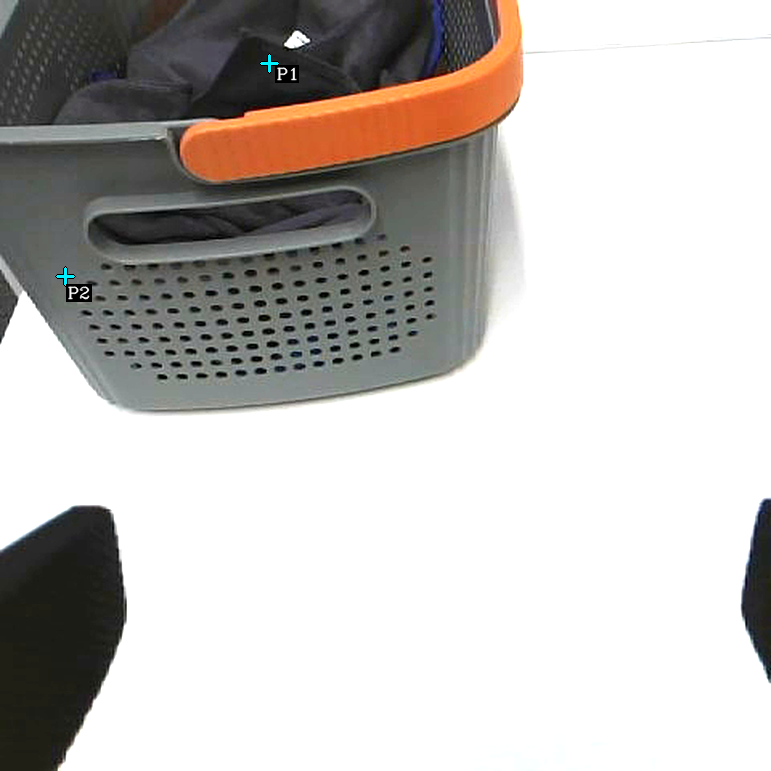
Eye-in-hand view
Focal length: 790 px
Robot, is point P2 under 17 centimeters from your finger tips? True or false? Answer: false
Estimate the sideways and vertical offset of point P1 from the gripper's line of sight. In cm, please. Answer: 9.7 centimeters to the left and 6.3 centimeters up
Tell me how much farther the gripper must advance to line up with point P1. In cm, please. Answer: about 43.2 centimeters
